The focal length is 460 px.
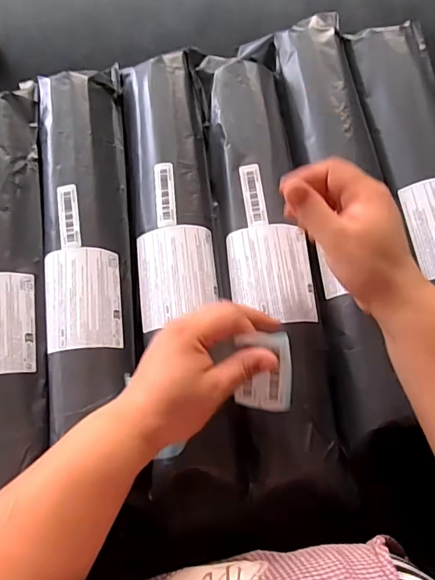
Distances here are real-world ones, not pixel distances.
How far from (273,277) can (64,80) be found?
12.54 inches

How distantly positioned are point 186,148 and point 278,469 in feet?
1.090

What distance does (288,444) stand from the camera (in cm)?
40.5

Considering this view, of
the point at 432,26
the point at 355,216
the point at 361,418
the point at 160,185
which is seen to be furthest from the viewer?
the point at 432,26

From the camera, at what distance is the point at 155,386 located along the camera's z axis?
330 mm

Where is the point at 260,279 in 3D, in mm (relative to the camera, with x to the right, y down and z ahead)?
(41, -10, 442)

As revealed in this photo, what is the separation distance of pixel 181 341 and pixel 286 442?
0.149 metres

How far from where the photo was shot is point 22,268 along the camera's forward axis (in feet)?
1.545

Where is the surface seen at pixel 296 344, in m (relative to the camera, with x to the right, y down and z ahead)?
(0.073, 0.051, 0.425)

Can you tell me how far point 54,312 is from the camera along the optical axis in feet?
1.466

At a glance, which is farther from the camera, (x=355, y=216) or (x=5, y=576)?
(x=355, y=216)

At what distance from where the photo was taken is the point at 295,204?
0.348 metres

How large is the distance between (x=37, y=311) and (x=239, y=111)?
29.6 cm

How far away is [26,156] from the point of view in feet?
1.675

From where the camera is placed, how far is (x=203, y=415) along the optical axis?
0.340 m

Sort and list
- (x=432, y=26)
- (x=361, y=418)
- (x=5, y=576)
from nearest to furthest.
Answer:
1. (x=5, y=576)
2. (x=361, y=418)
3. (x=432, y=26)

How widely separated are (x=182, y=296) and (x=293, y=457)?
17.6 centimetres

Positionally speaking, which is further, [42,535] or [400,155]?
[400,155]

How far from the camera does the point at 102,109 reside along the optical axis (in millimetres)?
521

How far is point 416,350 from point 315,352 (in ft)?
0.368

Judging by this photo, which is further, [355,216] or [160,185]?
[160,185]

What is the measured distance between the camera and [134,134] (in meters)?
0.505

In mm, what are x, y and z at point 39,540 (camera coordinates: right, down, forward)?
(-113, 160, 294)
